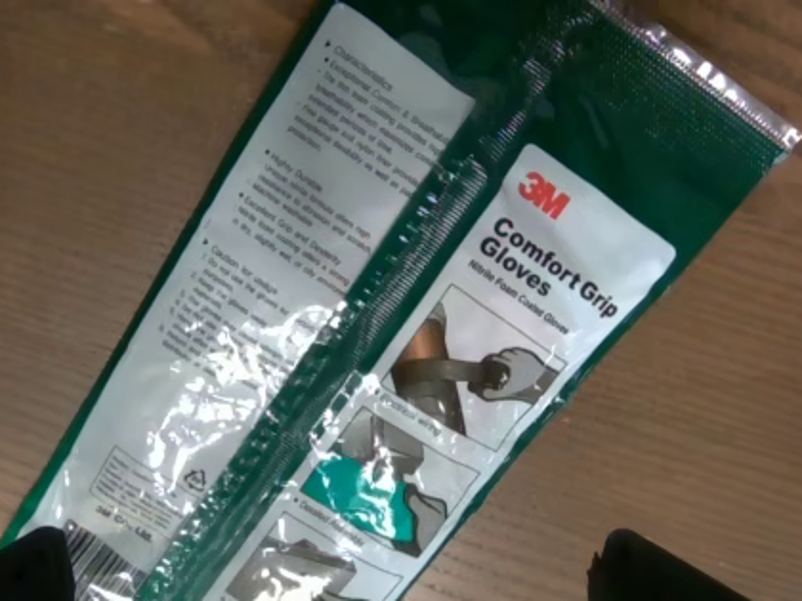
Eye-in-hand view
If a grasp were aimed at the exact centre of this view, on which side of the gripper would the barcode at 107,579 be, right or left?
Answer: Left
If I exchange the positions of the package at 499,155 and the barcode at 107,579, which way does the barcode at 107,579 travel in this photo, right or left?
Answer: Right
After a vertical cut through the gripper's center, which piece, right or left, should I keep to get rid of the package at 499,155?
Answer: Left
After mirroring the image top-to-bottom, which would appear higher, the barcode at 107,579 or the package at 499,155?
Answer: The barcode
